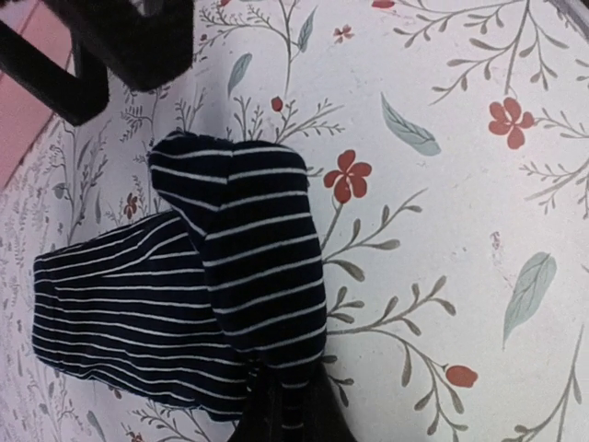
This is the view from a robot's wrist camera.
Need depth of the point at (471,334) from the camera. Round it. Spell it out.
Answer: eight centimetres
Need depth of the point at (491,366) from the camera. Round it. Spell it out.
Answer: eight centimetres
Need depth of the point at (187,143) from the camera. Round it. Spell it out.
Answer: nine centimetres
